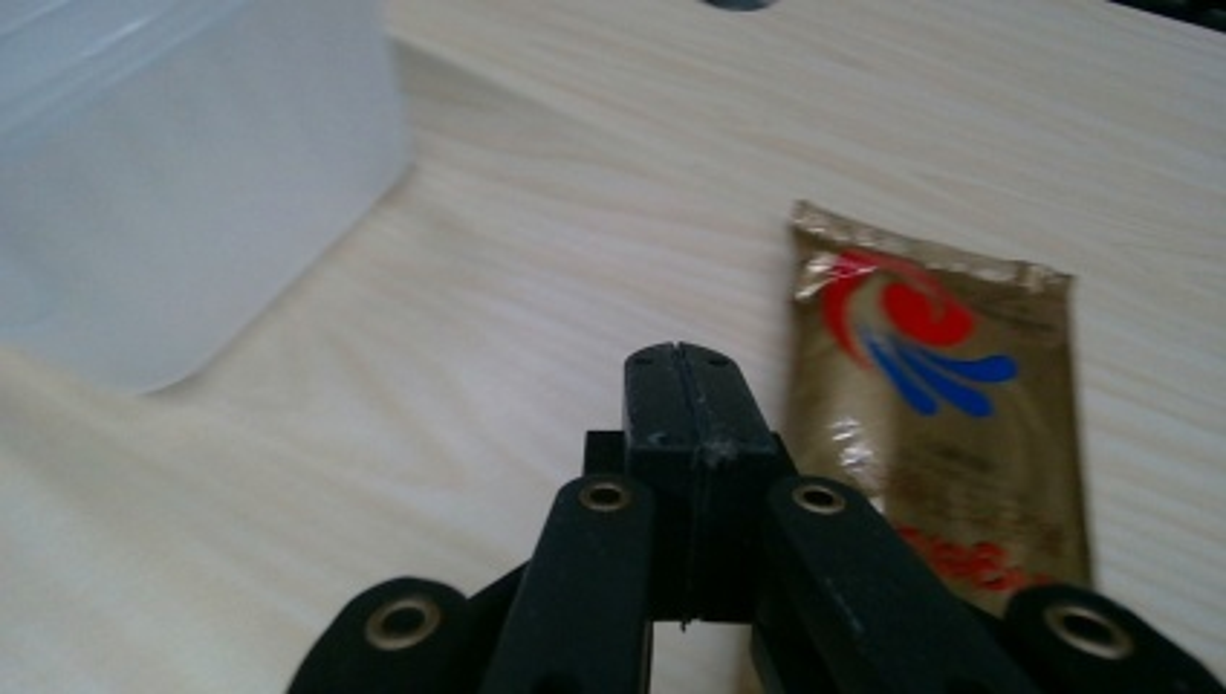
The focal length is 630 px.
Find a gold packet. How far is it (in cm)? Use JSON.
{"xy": [929, 406], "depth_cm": 19.0}
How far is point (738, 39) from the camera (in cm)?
28.2
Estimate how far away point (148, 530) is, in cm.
17.6
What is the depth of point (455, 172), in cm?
24.2
